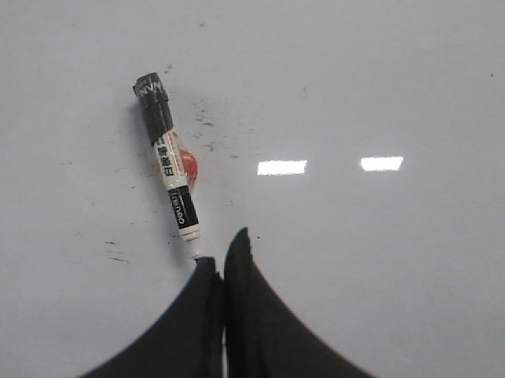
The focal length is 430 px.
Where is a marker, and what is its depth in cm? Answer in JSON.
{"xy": [149, 89], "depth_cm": 29.1}
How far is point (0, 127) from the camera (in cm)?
32.0
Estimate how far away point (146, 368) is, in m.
0.07
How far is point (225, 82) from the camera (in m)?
0.32
